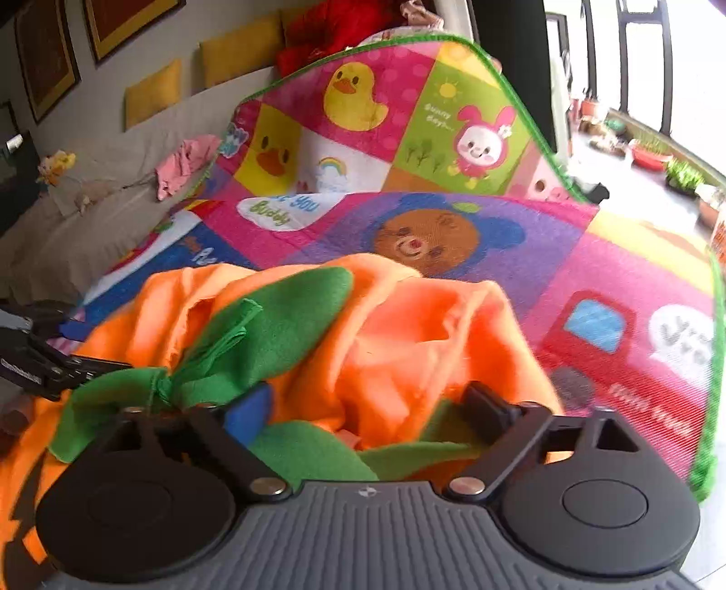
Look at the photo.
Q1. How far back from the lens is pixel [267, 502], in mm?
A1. About 53 millimeters.

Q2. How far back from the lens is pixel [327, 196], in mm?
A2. About 354 millimeters.

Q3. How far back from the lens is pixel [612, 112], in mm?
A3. About 2007 millimeters.

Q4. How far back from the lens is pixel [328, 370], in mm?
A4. About 124 millimeters.

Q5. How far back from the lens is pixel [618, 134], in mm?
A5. About 1919 millimeters.

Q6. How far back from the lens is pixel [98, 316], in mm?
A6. About 294 millimeters.

